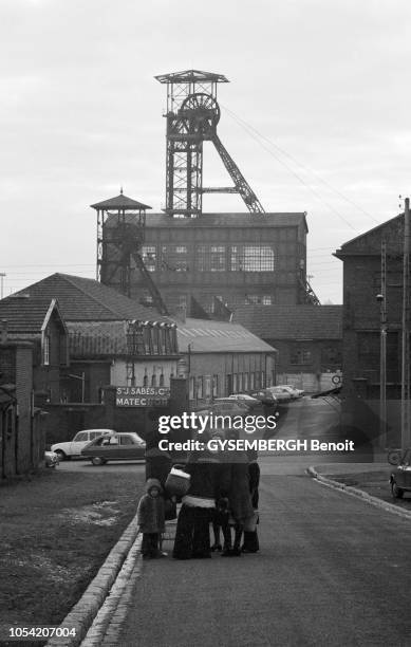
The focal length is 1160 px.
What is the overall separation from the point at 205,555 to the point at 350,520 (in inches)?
255

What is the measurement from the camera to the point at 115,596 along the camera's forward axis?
12.4 metres

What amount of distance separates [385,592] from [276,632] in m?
2.56

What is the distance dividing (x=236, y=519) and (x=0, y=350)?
2490 cm

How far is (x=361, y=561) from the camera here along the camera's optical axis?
14.9 metres

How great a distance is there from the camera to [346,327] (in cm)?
6912

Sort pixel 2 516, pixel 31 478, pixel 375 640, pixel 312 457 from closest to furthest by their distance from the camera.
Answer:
1. pixel 375 640
2. pixel 2 516
3. pixel 31 478
4. pixel 312 457

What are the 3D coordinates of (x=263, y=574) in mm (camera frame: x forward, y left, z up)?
(13820, -692, -2989)

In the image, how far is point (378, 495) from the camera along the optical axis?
30.7 m

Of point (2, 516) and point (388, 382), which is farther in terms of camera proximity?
point (388, 382)

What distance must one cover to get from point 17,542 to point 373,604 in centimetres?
616

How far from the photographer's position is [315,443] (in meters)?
61.4

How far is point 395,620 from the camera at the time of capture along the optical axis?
34.9ft

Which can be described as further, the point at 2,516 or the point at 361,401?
the point at 361,401

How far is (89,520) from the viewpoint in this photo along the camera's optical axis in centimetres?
2120

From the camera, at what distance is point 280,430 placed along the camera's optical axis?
6944 centimetres

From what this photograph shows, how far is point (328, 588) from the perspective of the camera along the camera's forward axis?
12.5m

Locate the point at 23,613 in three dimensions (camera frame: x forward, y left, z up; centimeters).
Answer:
(1053, 165, -263)

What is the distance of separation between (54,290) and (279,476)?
3771cm

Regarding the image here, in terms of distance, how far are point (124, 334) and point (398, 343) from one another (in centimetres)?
1691

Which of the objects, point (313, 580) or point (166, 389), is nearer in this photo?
point (313, 580)

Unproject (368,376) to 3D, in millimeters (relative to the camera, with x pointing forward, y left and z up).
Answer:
(67875, -9519, -3122)

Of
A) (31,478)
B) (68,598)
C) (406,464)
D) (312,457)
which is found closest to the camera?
(68,598)
